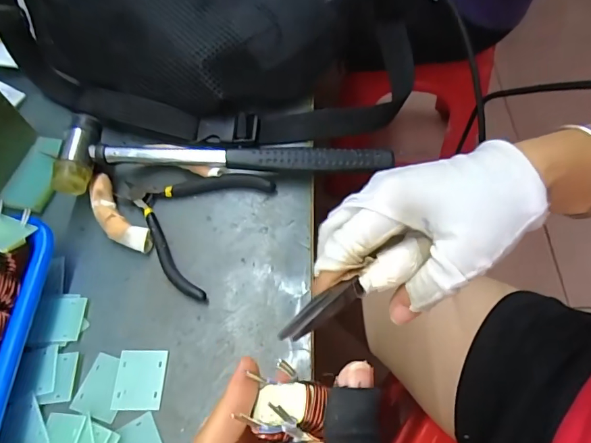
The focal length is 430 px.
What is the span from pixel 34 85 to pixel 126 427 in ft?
1.08

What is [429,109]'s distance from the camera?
1394 mm

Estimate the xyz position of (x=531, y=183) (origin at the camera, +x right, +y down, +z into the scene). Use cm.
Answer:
(12.4, -2.0, 21.8)

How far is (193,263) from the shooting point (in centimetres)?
30.5

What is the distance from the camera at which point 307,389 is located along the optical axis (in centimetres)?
18.8

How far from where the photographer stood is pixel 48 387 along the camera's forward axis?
263 millimetres

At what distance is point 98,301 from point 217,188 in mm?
116

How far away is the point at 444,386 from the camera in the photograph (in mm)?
438

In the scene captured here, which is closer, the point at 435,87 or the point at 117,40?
the point at 117,40

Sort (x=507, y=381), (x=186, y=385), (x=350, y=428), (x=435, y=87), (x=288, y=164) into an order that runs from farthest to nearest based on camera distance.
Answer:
(x=435, y=87), (x=507, y=381), (x=288, y=164), (x=186, y=385), (x=350, y=428)

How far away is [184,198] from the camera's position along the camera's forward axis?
33.5 centimetres

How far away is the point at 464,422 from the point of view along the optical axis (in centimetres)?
42.2

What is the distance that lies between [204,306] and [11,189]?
0.19 metres

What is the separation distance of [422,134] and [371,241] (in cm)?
124.6

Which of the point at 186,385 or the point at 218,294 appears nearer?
the point at 186,385

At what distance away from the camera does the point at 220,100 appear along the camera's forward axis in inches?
13.73

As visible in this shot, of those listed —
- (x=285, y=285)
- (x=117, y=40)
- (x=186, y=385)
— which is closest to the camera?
(x=186, y=385)

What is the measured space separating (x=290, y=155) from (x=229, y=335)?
5.41 inches

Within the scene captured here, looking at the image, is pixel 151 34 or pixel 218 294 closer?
pixel 218 294

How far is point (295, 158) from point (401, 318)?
14.8cm

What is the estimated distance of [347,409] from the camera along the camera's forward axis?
17.1 centimetres

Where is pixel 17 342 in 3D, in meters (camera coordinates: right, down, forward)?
(-0.164, 0.072, 0.258)

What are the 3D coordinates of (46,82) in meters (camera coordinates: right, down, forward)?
(-0.226, -0.126, 0.402)
